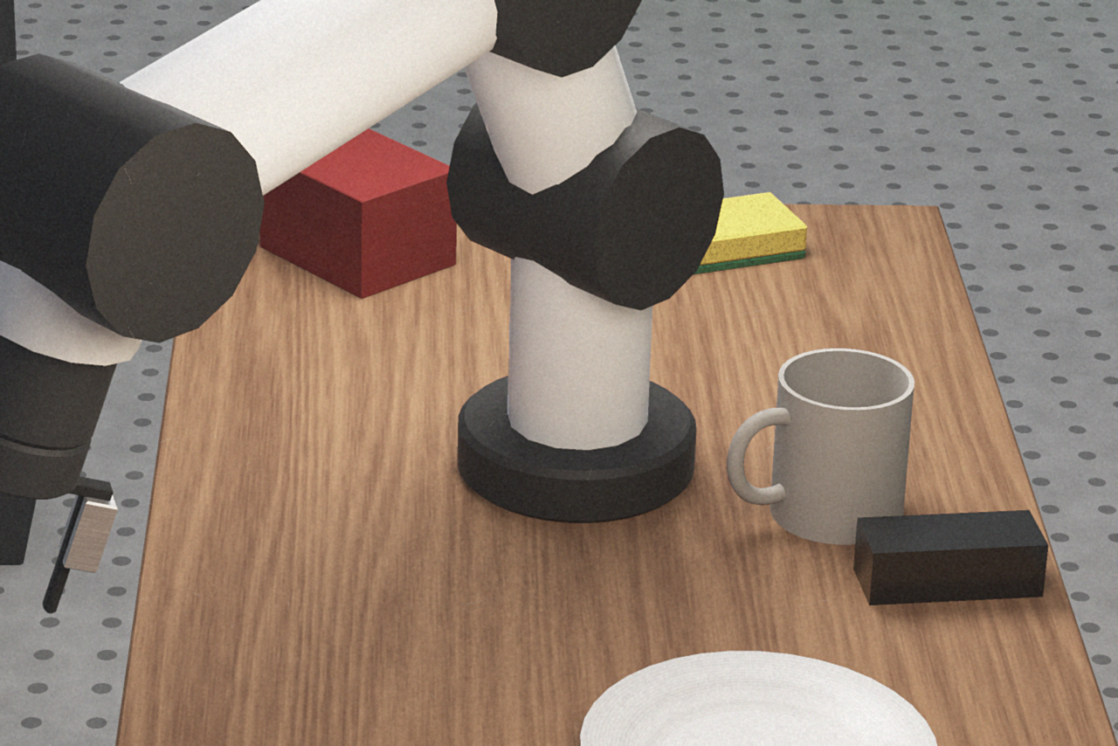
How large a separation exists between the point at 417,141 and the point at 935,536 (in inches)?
99.55

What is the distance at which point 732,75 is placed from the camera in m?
4.63

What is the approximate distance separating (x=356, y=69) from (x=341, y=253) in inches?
21.64

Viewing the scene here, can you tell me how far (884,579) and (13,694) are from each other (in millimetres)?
1459

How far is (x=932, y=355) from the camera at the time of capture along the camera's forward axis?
221.5 cm

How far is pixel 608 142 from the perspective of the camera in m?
1.92

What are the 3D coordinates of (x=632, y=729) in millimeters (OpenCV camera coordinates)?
(38, 186, 1787)

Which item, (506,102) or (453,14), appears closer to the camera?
(453,14)

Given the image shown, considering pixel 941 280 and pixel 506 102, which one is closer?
pixel 506 102

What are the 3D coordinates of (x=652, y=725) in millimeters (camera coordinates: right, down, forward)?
(49, 185, 1796)

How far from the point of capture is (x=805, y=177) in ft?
14.20

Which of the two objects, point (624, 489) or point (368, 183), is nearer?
point (624, 489)

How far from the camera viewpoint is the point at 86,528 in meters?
1.72

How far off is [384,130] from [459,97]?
0.15 metres

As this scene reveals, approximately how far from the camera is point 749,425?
1.96 meters

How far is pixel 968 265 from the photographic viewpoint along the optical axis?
4.11 metres

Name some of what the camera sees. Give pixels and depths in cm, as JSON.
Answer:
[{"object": "mug", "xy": [832, 444], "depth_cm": 196.1}, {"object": "box", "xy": [364, 217], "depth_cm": 224.0}]

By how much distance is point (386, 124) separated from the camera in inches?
175.02
